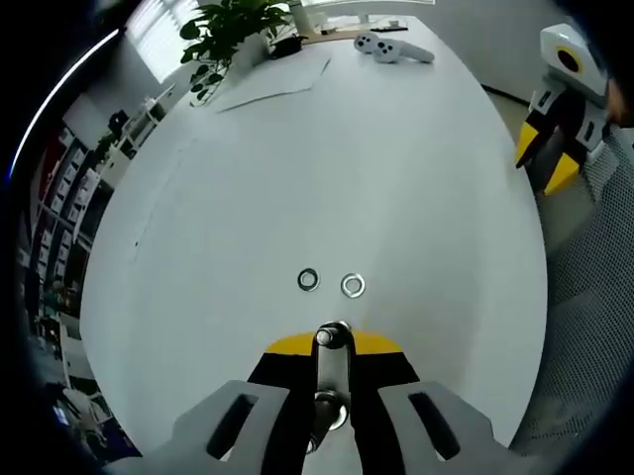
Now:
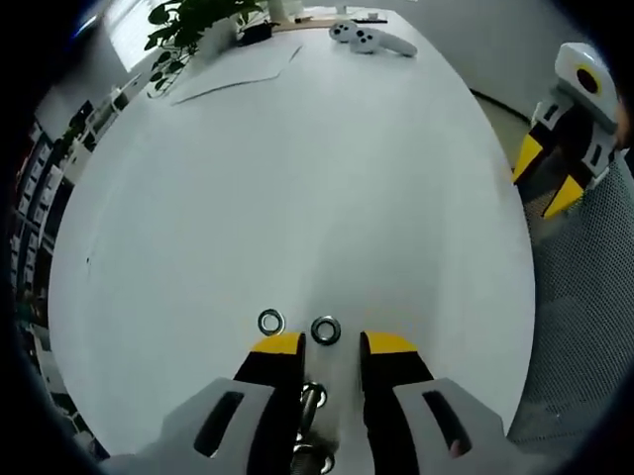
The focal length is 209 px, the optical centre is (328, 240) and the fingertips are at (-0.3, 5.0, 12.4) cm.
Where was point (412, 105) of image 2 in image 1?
[430, 107]
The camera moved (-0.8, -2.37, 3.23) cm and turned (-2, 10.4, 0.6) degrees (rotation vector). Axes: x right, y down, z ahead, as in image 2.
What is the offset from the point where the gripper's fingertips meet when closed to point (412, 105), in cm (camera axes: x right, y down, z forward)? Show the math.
In image 1: (430, 107)
Lens distortion: too large to triangulate
Estimated depth ≈ 20.4 cm
Right of the camera ≈ 10.4 cm
Down from the camera ≈ -16.8 cm
From the fingertips = (right, down, depth) - fingertips = (10.4, -16.8, 20.4) - (-0.3, 5.0, 12.4) = (10.7, -21.8, 8.0) cm
Would closing now pinch that exact spot? no
